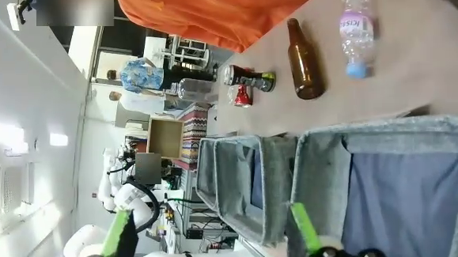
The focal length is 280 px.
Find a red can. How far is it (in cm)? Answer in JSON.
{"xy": [240, 96], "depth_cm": 86.5}
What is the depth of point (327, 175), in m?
0.44
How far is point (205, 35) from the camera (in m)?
0.90
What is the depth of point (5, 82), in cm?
236.0
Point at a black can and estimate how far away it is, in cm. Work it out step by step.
Pixel: (249, 77)
Edges: (224, 74), (275, 83)
Size in pixels = √((275 - 224)² + (83 - 74)²) = 52 px
Real size ≈ 13.6 cm
Depth = focal length × real size / size in pixels = 280 × 13.6 / 52 = 73.2 cm
